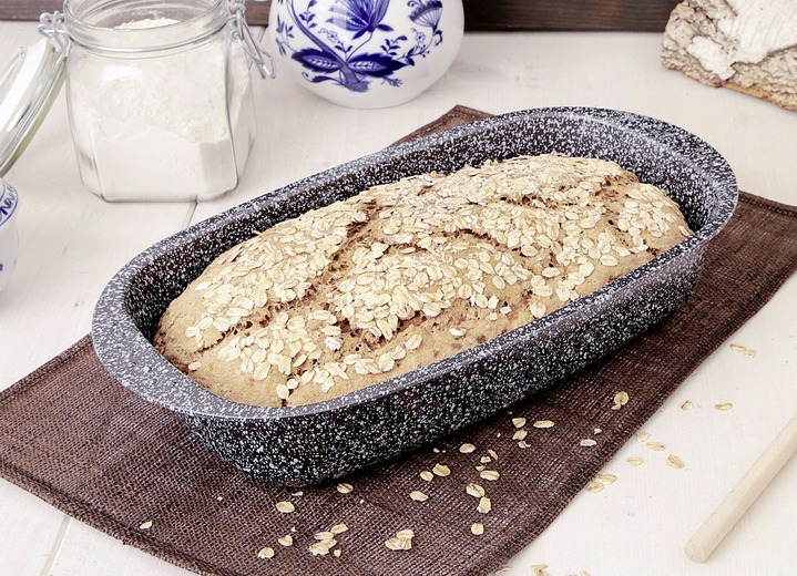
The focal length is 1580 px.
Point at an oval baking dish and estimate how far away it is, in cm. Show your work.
Position in the image: (447, 378)
Edge pixels: (141, 396), (735, 192)
Size in pixels = sqrt((735 - 141)^2 + (396 - 192)^2) = 628 px
Actual size ≈ 29.6 cm
Depth = focal length * actual size / size in pixels = 1580 * 29.6 / 628 = 74.5 cm
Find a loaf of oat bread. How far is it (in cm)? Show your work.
Position in the image: (411, 275)
Edge pixels: (163, 350), (664, 195)
Size in pixels = sqrt((664 - 163)^2 + (350 - 195)^2) = 524 px
Actual size ≈ 24.9 cm
Depth = focal length * actual size / size in pixels = 1580 * 24.9 / 524 = 75.1 cm
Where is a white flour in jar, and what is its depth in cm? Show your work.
Position in the image: (164, 119)
Edge pixels: (73, 125), (253, 114)
Size in pixels = sqrt((253 - 73)^2 + (125 - 114)^2) = 180 px
Actual size ≈ 10.2 cm
Depth = focal length * actual size / size in pixels = 1580 * 10.2 / 180 = 89.5 cm
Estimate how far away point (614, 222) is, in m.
0.786
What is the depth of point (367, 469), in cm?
73.2
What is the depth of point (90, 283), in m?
0.884
